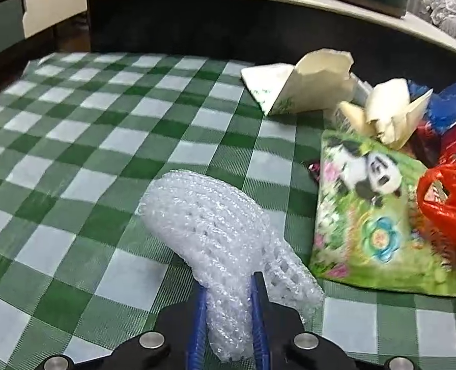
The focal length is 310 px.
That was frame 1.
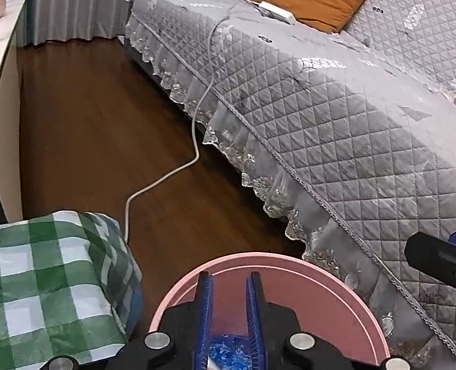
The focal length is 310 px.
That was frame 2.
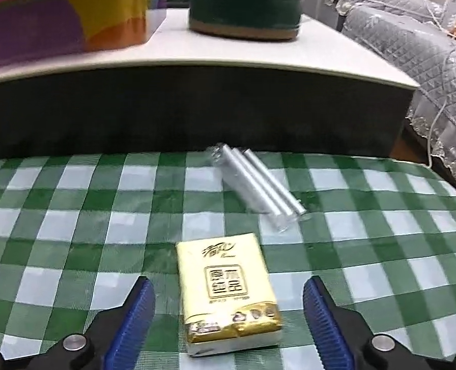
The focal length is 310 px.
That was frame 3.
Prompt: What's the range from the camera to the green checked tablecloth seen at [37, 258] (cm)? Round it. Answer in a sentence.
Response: From where the picture was taken, the green checked tablecloth seen at [37, 258] is about 20 cm away.

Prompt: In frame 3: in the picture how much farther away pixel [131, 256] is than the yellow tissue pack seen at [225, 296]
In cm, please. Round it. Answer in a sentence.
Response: The depth of pixel [131, 256] exceeds that of the yellow tissue pack seen at [225, 296] by 5 cm.

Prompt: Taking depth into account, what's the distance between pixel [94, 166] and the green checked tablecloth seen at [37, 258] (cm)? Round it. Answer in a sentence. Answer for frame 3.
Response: The distance of pixel [94, 166] from the green checked tablecloth seen at [37, 258] is about 11 cm.

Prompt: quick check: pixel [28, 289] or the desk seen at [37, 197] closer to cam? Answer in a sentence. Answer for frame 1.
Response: Between pixel [28, 289] and the desk seen at [37, 197], the lens is nearest to pixel [28, 289].

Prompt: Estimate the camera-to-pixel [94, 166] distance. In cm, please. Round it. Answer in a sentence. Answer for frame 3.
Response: The estimated depth of pixel [94, 166] from the camera is 28 cm.

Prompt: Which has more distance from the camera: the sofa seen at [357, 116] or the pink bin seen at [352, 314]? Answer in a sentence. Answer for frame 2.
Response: Of the two, the pink bin seen at [352, 314] and the sofa seen at [357, 116], the farther is the sofa.

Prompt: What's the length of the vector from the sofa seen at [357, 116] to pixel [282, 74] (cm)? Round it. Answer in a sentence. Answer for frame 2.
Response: The direct distance between the sofa seen at [357, 116] and pixel [282, 74] works out to 20 cm.

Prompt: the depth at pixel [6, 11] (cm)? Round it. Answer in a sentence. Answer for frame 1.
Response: The distance from the camera to pixel [6, 11] is 92 cm.

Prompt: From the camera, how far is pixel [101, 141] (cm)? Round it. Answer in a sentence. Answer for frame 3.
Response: The camera is separated from pixel [101, 141] by 30 cm.

